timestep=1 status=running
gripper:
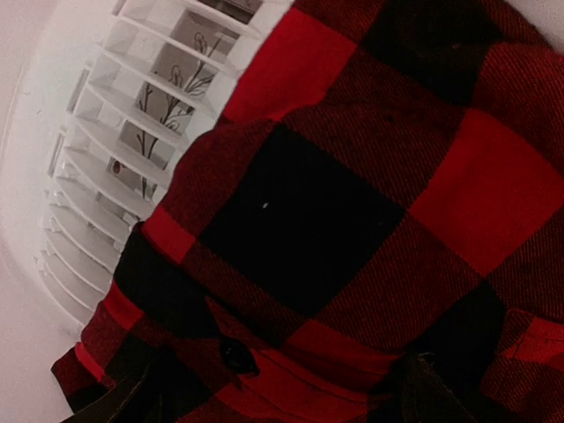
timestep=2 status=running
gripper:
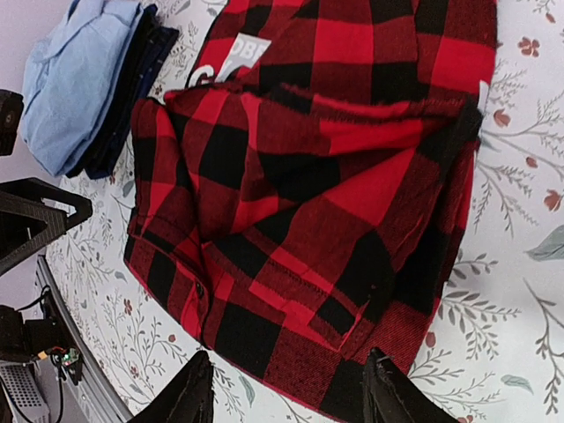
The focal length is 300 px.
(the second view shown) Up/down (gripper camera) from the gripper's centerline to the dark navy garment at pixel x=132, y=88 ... Up.
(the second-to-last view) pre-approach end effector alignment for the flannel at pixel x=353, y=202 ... Right 1.5 centimetres and up 5.8 centimetres.
